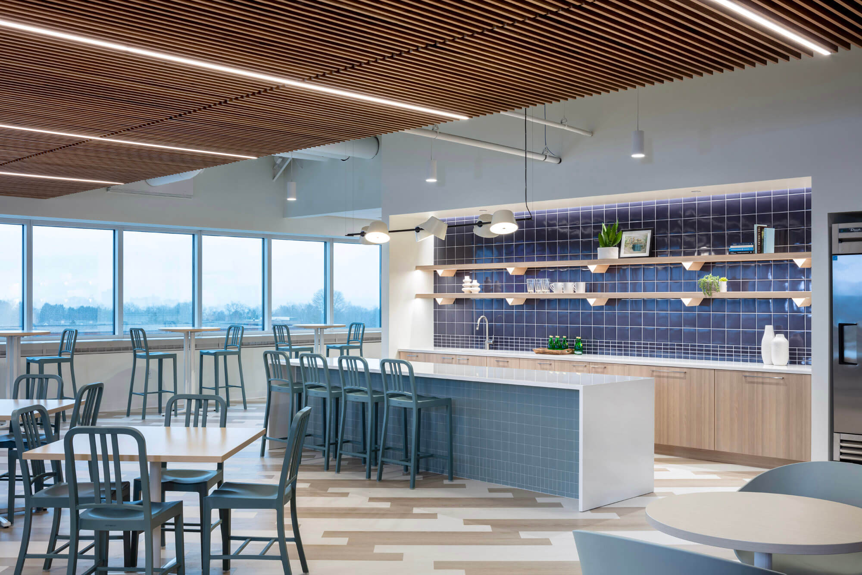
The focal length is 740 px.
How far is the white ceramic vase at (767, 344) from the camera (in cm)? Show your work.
Edge pixels: (769, 324), (766, 364)
Actual span ≈ 36.0 cm
Span in pixels = √((769 - 766)² + (364 - 324)²) = 40 px
Depth = focal length · actual span / span in pixels = 740 · 36.0 / 40 = 666.0 cm
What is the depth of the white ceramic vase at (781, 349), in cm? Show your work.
Edge pixels: (780, 333), (779, 365)
Actual span ≈ 28.5 cm
Span in pixels = √((780 - 779)² + (365 - 333)²) = 32 px
Depth = focal length · actual span / span in pixels = 740 · 28.5 / 32 = 659.1 cm
